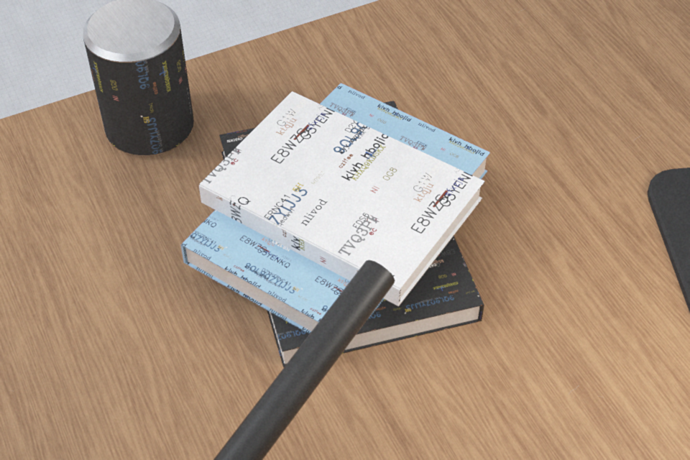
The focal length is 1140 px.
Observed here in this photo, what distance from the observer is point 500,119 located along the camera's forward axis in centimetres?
95.5

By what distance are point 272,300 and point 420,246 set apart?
0.11 metres

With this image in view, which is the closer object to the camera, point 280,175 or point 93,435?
point 93,435

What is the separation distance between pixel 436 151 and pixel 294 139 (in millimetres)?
110

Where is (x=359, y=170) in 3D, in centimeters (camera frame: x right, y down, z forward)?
(1.0, -4.4, 83.4)

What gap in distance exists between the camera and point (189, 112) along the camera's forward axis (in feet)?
3.04

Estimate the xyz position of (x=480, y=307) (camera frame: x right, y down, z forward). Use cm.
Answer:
(9.7, 5.5, 81.2)

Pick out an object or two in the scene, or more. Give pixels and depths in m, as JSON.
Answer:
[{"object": "book", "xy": [342, 193], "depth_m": 0.820}]

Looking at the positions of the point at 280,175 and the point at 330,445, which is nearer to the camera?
the point at 330,445

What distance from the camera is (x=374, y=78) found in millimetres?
988

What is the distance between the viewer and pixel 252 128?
92.0 centimetres

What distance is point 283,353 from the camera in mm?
792

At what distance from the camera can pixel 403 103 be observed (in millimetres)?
968

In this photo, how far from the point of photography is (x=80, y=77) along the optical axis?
2.04m

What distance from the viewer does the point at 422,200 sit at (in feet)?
2.67

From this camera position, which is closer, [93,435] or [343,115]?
[93,435]

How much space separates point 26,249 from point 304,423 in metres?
0.26

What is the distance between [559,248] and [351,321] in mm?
266
